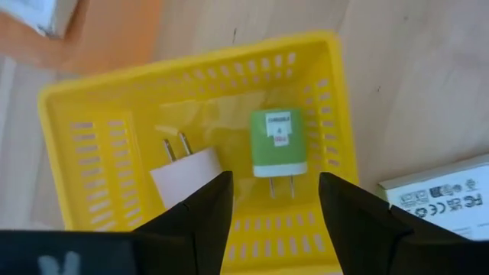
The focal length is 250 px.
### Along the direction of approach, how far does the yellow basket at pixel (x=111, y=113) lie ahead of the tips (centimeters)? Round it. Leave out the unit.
6

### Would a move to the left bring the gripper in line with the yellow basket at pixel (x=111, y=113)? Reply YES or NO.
YES

